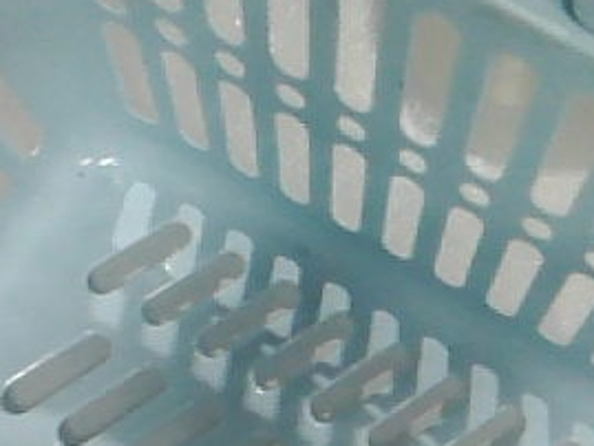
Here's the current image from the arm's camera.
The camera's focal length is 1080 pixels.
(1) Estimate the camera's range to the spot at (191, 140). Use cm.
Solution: About 36.8 cm.
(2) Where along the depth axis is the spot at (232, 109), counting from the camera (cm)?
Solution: About 33.0 cm.
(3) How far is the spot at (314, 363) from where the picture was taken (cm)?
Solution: About 36.5 cm.
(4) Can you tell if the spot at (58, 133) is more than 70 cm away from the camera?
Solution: No.
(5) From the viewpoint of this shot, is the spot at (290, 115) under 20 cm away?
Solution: No.
